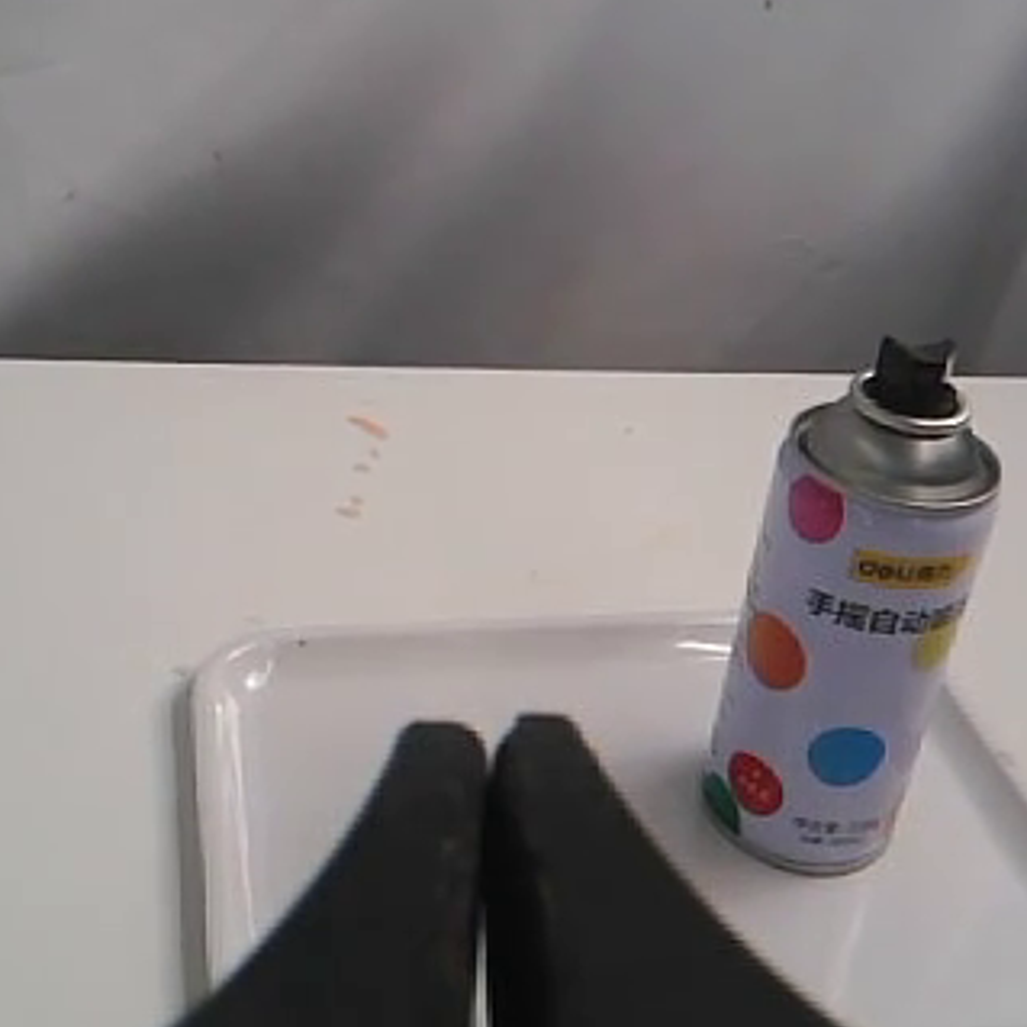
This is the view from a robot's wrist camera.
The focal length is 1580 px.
Question: For the spray can, is its width over 10 cm? Return a boolean.
Answer: false

Question: Say the depth of the spray can. [cm] Just the number.
Answer: 45

